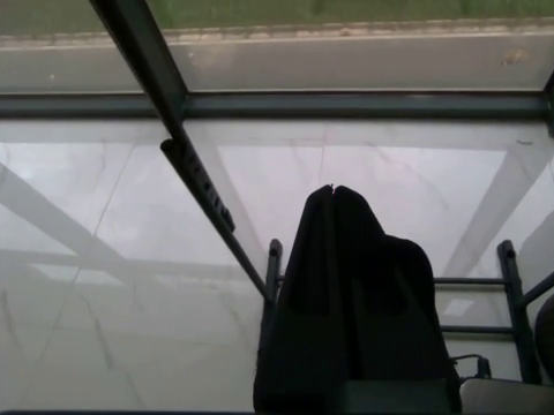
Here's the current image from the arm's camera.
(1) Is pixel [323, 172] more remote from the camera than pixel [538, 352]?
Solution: yes
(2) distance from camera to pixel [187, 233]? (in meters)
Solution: 1.31 m
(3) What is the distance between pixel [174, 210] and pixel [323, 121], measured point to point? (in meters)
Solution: 0.65 m
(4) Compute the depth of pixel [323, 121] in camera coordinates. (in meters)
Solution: 1.46 m
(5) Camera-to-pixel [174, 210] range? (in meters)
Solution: 1.36 m
